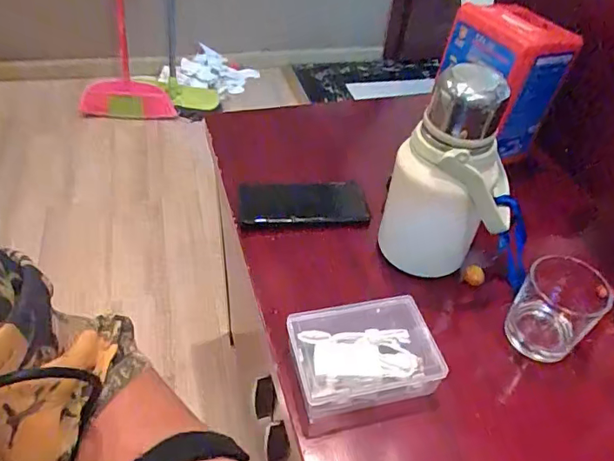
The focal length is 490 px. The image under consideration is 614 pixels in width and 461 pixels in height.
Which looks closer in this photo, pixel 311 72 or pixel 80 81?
pixel 80 81

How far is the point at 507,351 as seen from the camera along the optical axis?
0.607 m

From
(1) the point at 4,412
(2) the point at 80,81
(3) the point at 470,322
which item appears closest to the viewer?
(1) the point at 4,412

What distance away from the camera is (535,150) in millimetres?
749

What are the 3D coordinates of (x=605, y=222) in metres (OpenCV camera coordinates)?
(0.491, -0.014, 0.808)

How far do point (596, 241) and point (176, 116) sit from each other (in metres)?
1.466

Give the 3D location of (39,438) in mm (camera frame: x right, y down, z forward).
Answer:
(-134, 104, 245)

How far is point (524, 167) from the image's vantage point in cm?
76.5

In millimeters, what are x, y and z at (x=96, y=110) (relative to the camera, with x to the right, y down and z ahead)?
(-740, -424, 1730)

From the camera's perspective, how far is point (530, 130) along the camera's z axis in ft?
2.314

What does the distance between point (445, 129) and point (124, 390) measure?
36.4 centimetres

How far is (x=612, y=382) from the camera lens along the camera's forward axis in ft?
1.760

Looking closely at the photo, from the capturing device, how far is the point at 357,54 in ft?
7.637

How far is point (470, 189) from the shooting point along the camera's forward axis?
48.4 cm

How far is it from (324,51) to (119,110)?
94.6 centimetres

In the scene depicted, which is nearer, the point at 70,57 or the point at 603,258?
the point at 603,258

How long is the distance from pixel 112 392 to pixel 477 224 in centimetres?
40.2

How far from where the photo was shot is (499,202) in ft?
1.790

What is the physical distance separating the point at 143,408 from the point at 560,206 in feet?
2.384

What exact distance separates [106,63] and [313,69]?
3.001 ft

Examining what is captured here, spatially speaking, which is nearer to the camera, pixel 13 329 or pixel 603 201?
pixel 13 329

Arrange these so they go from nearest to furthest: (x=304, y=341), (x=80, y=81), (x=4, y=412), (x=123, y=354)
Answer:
1. (x=4, y=412)
2. (x=123, y=354)
3. (x=304, y=341)
4. (x=80, y=81)

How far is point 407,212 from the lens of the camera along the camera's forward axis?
556mm
